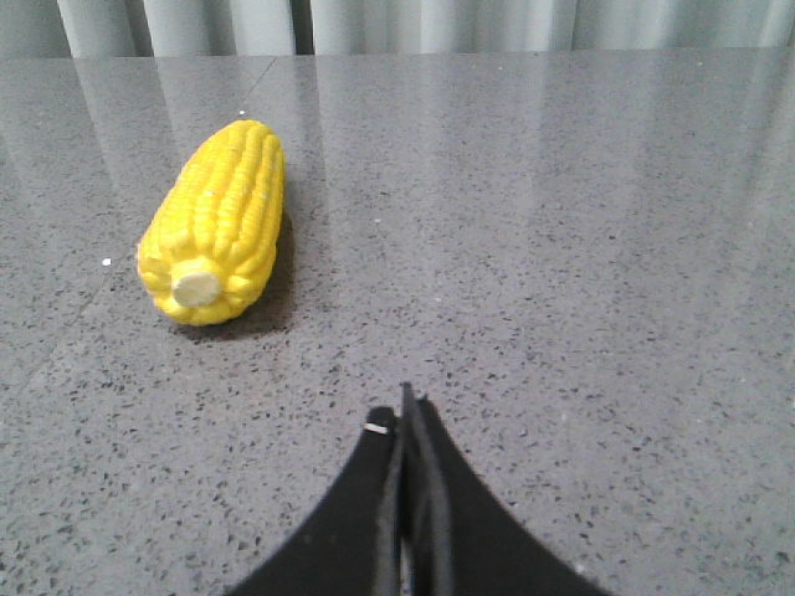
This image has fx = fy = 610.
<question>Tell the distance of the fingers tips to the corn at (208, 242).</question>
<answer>13.3 cm</answer>
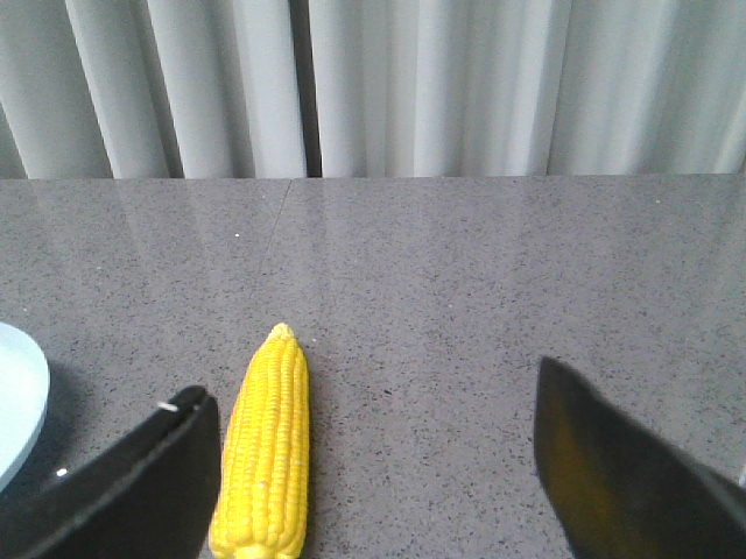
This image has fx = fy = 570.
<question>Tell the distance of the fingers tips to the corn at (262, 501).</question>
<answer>19.9 cm</answer>
